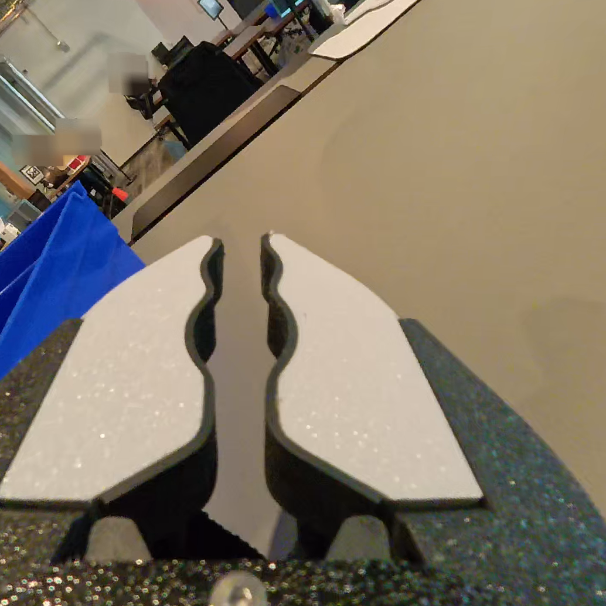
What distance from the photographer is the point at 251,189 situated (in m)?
0.414

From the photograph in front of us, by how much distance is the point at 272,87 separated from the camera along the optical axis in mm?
606

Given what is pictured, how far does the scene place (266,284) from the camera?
4.90 inches

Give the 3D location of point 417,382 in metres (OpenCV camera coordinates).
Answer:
(0.019, 0.013, 0.087)

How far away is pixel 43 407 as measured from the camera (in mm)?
72

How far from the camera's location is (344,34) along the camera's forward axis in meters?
0.539

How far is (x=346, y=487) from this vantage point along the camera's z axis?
0.068 metres

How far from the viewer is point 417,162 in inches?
11.10

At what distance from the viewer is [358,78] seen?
16.94 inches

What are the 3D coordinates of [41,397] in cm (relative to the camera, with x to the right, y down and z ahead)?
(-4.4, 1.5, 7.4)

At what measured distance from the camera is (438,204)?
245 millimetres
